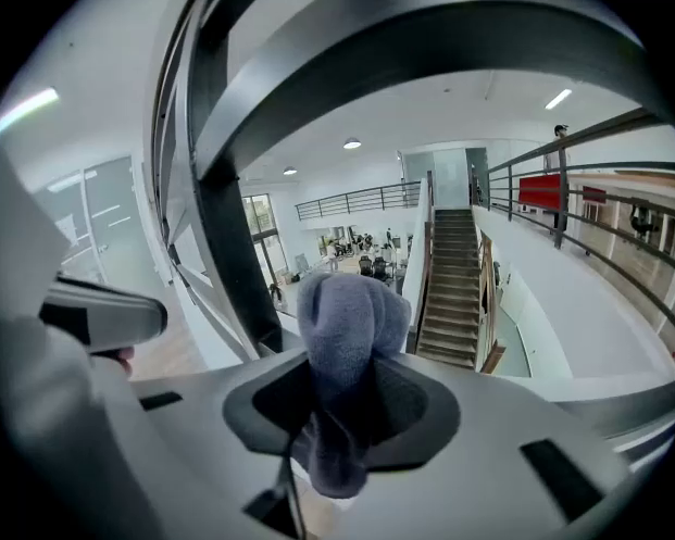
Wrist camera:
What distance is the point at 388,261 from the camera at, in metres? 6.367 m
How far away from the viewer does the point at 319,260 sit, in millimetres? 9786 mm
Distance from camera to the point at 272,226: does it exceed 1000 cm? no
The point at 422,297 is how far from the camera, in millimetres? 3236 mm
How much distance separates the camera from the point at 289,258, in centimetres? 808.5 cm
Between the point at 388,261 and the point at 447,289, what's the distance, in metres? 3.161 m
